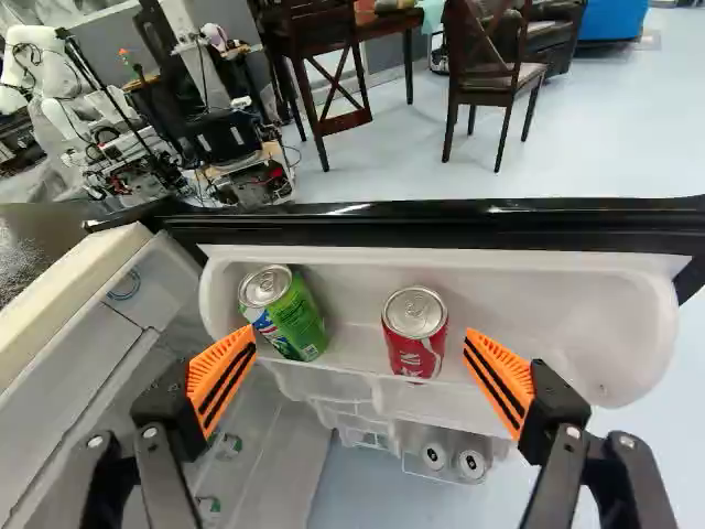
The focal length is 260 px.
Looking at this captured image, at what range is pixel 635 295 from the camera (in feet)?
0.59

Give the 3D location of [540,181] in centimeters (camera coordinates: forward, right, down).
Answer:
(149.5, 100.4, -53.2)

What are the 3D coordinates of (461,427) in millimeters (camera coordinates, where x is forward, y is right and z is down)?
(413, 152, 240)

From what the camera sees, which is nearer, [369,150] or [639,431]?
[639,431]

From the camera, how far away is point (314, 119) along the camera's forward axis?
1.69 m

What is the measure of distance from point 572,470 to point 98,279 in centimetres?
34.1

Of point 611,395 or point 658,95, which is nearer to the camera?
point 611,395

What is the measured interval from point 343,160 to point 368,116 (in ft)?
1.40

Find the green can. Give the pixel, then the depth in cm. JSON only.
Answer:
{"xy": [289, 314], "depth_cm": 24.5}

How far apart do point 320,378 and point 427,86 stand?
3.40 meters

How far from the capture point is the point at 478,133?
1.97 m

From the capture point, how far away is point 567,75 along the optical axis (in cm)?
244.8

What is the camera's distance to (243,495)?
0.62 meters

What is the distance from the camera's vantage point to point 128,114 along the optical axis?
172.3 cm

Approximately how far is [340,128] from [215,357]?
72.20 inches

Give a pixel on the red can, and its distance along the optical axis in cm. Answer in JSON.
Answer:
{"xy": [415, 331], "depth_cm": 21.1}

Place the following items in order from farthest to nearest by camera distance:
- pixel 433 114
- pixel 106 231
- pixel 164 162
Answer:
1. pixel 433 114
2. pixel 164 162
3. pixel 106 231

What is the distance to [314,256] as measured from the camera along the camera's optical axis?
0.23 metres

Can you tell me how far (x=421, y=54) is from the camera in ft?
10.77
